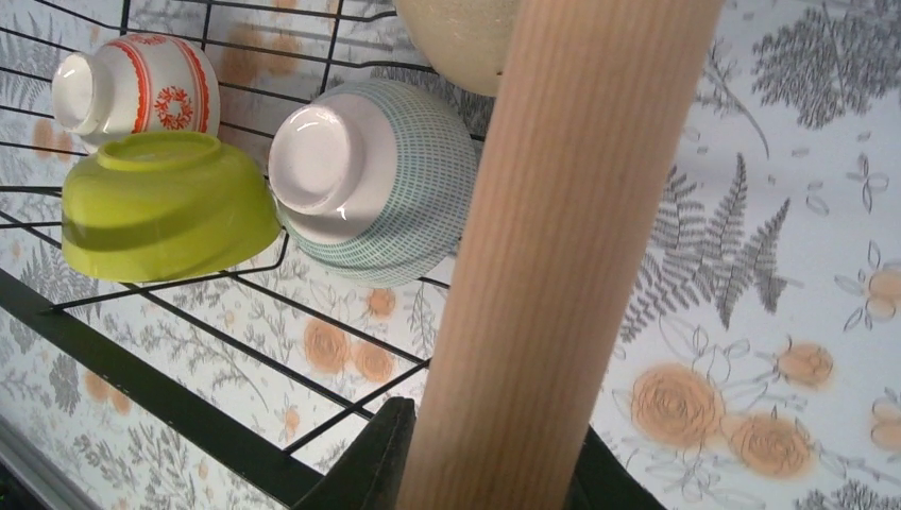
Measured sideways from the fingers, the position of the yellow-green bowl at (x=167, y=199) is 14 cm to the left.
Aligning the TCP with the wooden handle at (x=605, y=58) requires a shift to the right.
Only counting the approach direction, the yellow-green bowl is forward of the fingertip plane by 14 cm.
